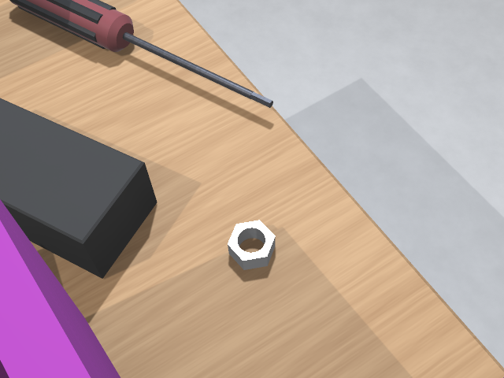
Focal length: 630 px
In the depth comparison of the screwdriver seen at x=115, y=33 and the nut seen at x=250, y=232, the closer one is the nut.
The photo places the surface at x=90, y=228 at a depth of 8.7 in.
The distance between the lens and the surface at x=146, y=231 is 10.1 in.
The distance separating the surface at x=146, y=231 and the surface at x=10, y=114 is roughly 2.8 in.
